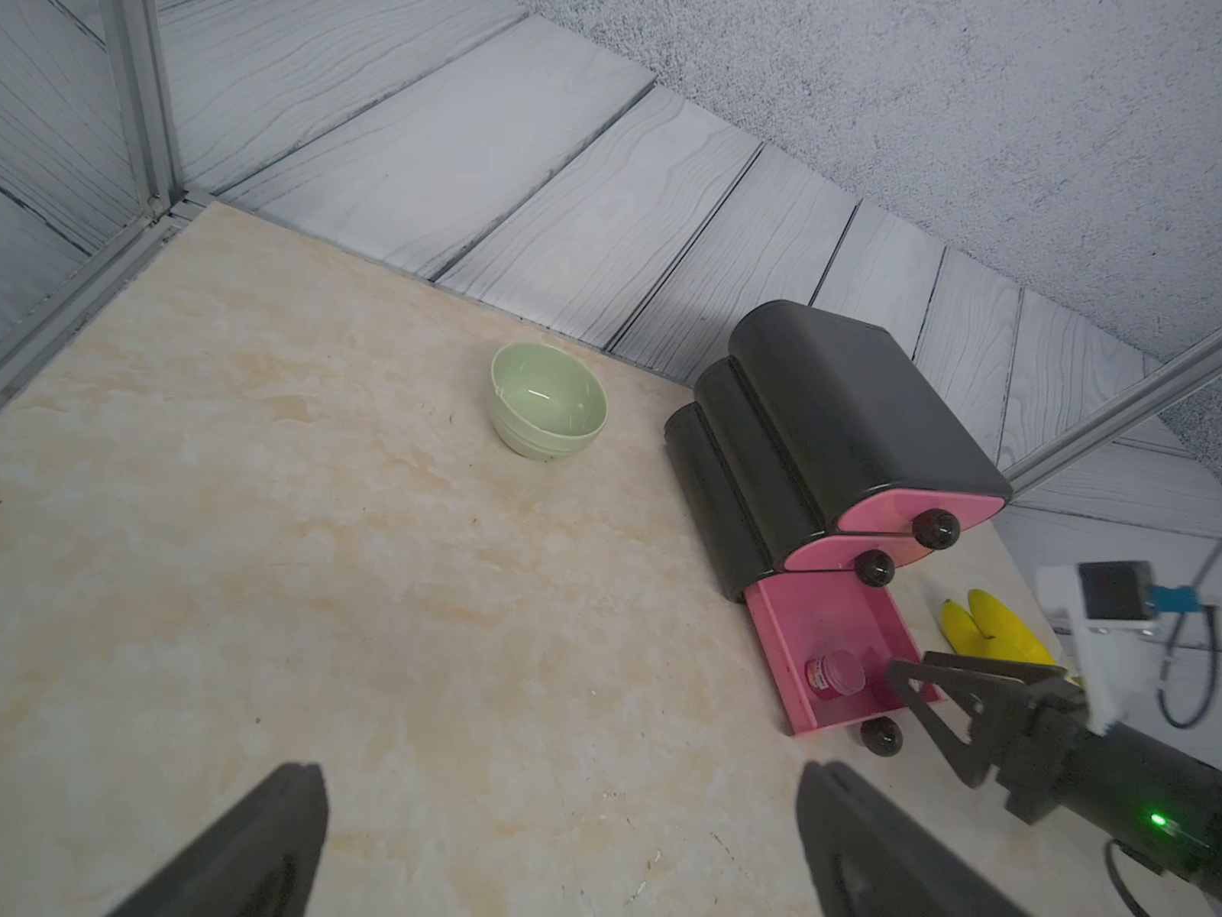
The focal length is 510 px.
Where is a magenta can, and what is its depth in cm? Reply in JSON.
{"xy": [832, 673], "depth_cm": 42.9}
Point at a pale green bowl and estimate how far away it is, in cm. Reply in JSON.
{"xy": [547, 409], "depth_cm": 49.6}
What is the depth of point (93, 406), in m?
0.353
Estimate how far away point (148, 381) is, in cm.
37.7
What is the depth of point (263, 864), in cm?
7.3
